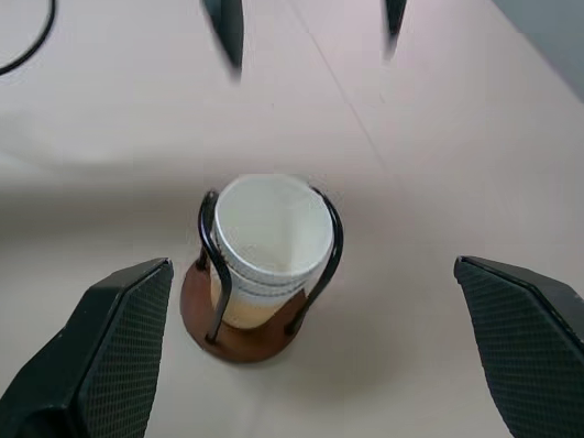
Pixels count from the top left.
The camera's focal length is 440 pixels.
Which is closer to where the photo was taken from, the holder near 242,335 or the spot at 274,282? The spot at 274,282
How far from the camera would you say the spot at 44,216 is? Around 347 mm
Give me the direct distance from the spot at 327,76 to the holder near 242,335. Around 340 mm
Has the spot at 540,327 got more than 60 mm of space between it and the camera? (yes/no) Yes
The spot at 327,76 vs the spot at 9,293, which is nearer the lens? The spot at 9,293
